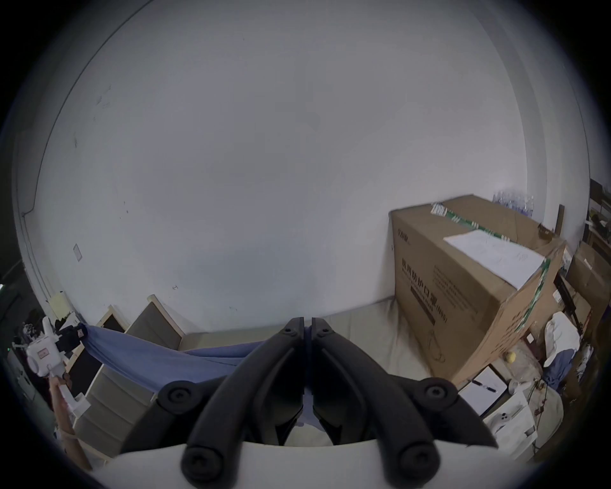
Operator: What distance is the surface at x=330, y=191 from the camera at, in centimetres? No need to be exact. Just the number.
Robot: 71
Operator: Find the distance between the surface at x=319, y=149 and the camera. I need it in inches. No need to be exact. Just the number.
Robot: 25
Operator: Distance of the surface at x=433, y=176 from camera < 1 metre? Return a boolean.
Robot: True
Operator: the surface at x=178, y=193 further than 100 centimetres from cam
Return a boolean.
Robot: False
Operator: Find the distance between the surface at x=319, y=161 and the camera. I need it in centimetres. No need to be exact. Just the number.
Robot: 66
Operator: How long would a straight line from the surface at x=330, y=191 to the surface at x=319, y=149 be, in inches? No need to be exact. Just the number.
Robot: 7
